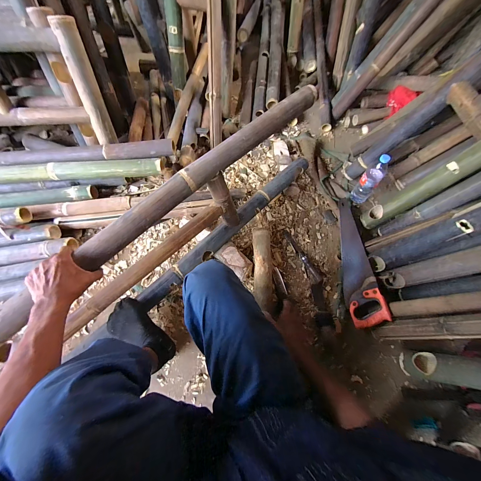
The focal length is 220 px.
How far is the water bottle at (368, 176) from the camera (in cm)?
89.4
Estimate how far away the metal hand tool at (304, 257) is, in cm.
84.7
